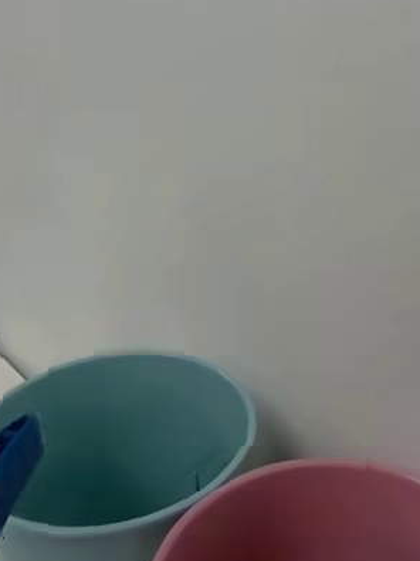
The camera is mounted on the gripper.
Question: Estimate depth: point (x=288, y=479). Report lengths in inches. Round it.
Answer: 11 in

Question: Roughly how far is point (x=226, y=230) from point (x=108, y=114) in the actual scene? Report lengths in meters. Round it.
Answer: 0.15 m

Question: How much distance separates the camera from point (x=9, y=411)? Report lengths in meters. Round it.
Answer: 0.36 m

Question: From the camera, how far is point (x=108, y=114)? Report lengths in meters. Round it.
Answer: 0.43 m

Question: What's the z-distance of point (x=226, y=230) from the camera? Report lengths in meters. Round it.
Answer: 0.36 m

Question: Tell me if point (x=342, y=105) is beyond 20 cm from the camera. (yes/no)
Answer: yes

